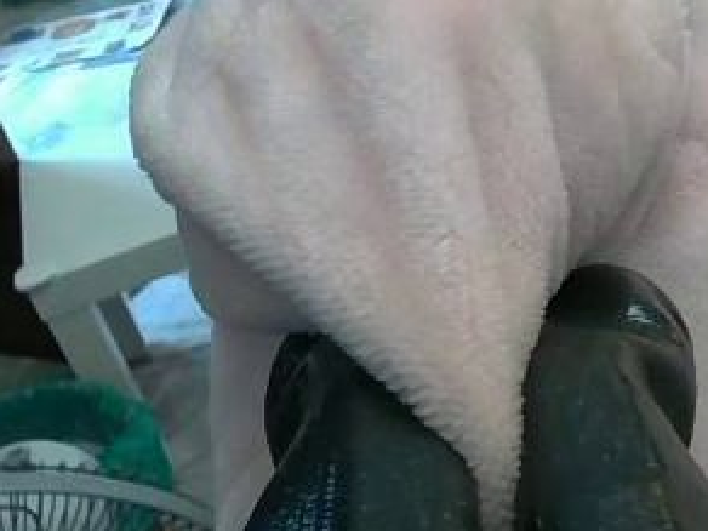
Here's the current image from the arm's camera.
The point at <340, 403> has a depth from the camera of 6.6 centimetres.
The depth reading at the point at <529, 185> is 7.6 centimetres.
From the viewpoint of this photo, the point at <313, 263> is 7.2 centimetres away.
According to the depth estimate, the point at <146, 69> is 9.0 centimetres from the camera.
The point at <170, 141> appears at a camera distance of 8.3 centimetres.
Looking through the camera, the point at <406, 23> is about 7.8 centimetres away.
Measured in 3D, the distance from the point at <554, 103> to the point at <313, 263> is 2.7 centimetres.
